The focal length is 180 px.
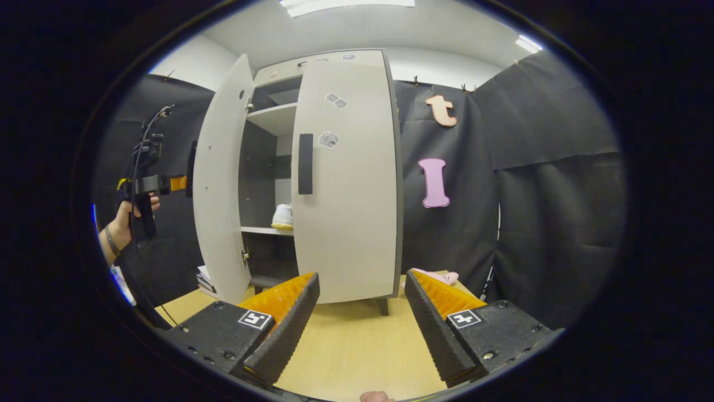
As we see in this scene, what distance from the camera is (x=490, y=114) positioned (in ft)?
2.566

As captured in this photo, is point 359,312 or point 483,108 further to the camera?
point 483,108

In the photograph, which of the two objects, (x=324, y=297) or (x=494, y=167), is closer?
(x=324, y=297)

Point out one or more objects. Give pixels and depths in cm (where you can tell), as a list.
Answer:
- grey shoe cabinet [312, 72]
- white shoe [283, 215]: 44.2 cm
- table [357, 346]

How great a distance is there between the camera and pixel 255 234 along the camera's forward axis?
0.566 m

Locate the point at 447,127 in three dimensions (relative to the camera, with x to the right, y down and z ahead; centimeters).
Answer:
(56.4, -56.6, 93.5)

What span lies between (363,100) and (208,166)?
0.477 metres

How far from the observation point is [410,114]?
38.39 inches

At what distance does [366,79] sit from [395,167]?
1.114ft

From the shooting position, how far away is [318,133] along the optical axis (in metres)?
0.415

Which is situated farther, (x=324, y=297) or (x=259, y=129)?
(x=259, y=129)

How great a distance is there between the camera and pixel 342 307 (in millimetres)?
530

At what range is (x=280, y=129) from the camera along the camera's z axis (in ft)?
2.170

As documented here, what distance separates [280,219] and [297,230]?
2.53 inches

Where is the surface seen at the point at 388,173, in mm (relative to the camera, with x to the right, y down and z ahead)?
(76, -90, 443)

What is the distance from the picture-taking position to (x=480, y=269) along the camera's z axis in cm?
90.6

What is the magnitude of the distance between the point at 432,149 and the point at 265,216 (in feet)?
3.147

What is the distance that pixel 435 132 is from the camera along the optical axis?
94.2cm
